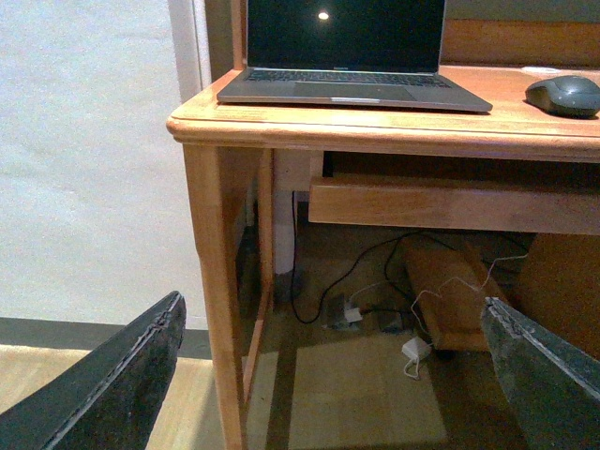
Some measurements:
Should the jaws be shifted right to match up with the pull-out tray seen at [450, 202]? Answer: Yes
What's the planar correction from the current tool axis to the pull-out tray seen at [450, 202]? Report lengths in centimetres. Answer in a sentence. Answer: The alignment correction needed for the pull-out tray seen at [450, 202] in the tool frame is 15.1 cm right and 10.2 cm down.
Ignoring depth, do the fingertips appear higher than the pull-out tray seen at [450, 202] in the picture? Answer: No.
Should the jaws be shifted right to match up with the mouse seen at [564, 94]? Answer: Yes
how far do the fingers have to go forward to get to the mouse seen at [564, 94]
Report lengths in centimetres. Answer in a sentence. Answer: Moving straight along its axis, the tool tip reaches the level of the mouse seen at [564, 94] after 33.8 cm.
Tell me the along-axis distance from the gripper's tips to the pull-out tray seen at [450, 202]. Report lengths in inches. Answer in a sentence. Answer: For the fingertips to be even with the pull-out tray seen at [450, 202], the arm must advance 10.9 in.
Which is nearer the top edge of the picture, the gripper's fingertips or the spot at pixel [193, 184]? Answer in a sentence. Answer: The spot at pixel [193, 184] is nearer the top of the picture than the gripper's fingertips.
